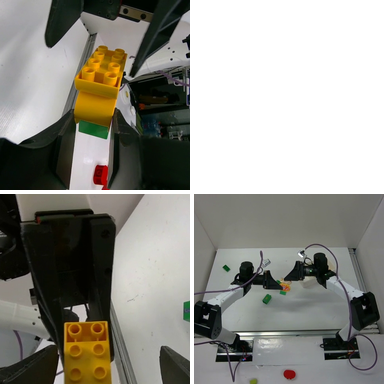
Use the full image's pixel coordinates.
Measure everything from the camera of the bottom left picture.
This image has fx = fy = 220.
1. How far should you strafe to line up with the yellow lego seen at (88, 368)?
Left 1.3 cm
